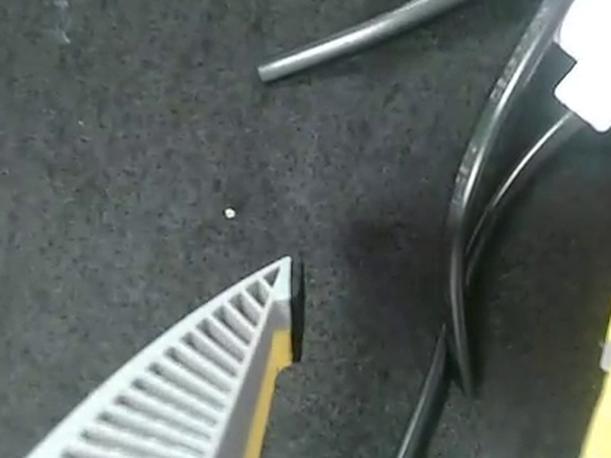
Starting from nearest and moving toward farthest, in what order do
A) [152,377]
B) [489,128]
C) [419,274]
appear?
[152,377] < [489,128] < [419,274]

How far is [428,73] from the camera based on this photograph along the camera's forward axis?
13.2cm

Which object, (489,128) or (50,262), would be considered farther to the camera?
(50,262)

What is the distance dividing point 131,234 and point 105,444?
2.79 inches

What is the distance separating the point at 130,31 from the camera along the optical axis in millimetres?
143

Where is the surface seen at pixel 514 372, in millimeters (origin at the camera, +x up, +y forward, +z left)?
(-30, 138, -43)

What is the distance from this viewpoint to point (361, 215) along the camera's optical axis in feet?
0.458

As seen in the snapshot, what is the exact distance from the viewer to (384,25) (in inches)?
5.11

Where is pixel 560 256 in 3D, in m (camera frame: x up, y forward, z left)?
(-0.006, 0.133, -0.052)

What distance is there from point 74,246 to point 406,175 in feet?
0.252

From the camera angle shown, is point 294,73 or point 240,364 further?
point 294,73

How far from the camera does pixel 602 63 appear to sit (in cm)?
11.1

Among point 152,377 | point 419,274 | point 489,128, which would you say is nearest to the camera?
point 152,377

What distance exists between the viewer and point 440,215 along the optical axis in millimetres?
136

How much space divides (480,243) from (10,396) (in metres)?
0.114

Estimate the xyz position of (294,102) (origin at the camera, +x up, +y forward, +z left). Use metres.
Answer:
(0.027, 0.139, 0.002)

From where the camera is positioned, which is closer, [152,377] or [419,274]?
[152,377]

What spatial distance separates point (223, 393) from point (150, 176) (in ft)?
0.223

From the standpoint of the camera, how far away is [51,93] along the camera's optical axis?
0.149 metres

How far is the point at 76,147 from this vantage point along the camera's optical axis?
0.150 meters

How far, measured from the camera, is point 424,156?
135 millimetres

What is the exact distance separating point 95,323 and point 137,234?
0.076 feet

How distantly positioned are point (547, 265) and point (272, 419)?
68mm
